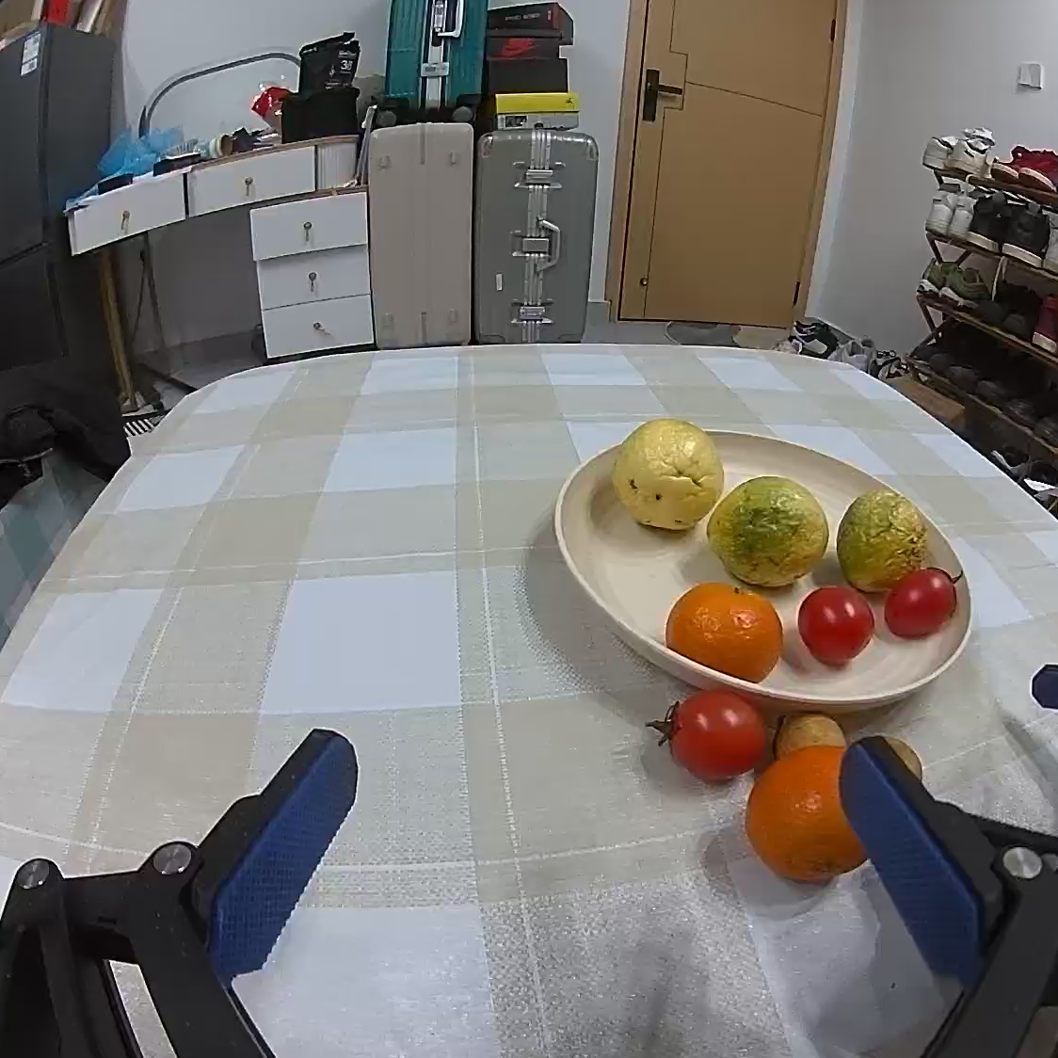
Question: Which has more distance from the camera: the tomato or the shoe rack?
Answer: shoe rack

